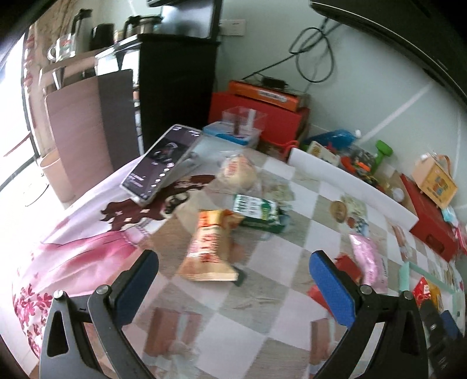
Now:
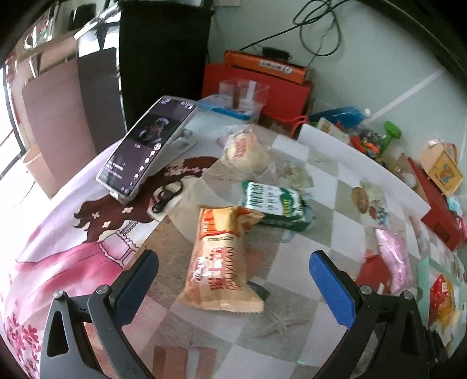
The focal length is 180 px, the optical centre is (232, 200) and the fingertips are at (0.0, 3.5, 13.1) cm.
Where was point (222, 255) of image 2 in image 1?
[211, 239]
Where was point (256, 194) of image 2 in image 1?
[242, 202]
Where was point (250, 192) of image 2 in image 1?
[237, 201]
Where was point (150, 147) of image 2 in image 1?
[163, 165]
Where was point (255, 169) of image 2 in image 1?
[243, 185]
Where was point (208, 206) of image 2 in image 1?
[205, 209]
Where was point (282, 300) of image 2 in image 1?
[257, 282]
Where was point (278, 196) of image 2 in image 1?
[259, 205]
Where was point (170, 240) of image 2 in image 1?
[176, 232]
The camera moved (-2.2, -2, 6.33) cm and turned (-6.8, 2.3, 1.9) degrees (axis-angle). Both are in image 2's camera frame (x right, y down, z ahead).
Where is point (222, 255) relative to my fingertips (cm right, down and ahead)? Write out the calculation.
Same point in image 1: (211, 239)
Lens distortion: small
Without the rotation = (211, 239) rotated by (6.8, -2.3, -1.9) degrees = (205, 218)
Disparity in y = 218 − 255 = -37 px
Pixels from centre = 218 − 200 = 18 px
Depth = (focal length × move down − pixels from centre × move ahead) / disparity = (180 × (-2) − 18 × 6.33) / (-37) = (-360 − 113.94) / (-37) = -473.94 / (-37) = 12.8 cm
Right of the camera = (x − centre x) × depth / focal length = (222 − 232) × 12.8 / 180 = -0.7 cm
Down from the camera = (y − centre y) × depth / focal length = (255 − 200) × 12.8 / 180 = 3.9 cm
From the fingertips = (right, down, depth) − fingertips = (-0.7, 3.9, 12.8) − (0.0, 3.5, 13.1) = (-0.7, 0.4, -0.3) cm
Would closing now pinch that exact spot? yes
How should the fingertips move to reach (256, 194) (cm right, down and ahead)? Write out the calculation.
Same point in image 1: (242, 202)
Lens distortion: small
Without the rotation = (242, 202) rotated by (6.8, -2.3, -1.9) degrees = (234, 180)
Disparity in x = 234 − 256 = -22 px
Pixels from centre = 234 − 232 = 2 px
Depth = (focal length × move right − pixels from centre × move ahead) / disparity = (180 × (-2.2) − 2 × 6.33) / (-22) = (-396 − 12.66) / (-22) = -408.66 / (-22) = 18.6 cm
Right of the camera = (x − centre x) × depth / focal length = (256 − 232) × 18.6 / 180 = 2.5 cm
Down from the camera = (y − centre y) × depth / focal length = (194 − 200) × 18.6 / 180 = -0.6 cm
From the fingertips = (right, down, depth) − fingertips = (2.5, -0.6, 18.6) − (0.0, 3.5, 13.1) = (2.5, -4.1, 5.5) cm
Would closing now pinch that exact spot? no
